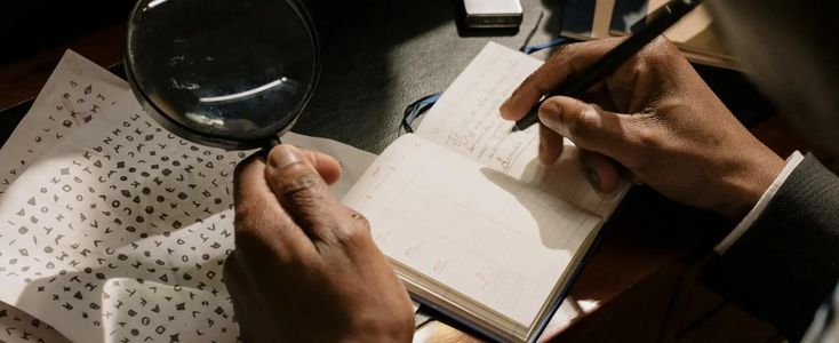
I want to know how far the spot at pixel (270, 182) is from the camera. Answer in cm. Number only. 64.4
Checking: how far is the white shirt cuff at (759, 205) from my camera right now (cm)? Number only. 73.3
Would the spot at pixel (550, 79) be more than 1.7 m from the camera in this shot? No
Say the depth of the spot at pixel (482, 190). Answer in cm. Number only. 74.2
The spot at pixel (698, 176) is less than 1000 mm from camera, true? Yes
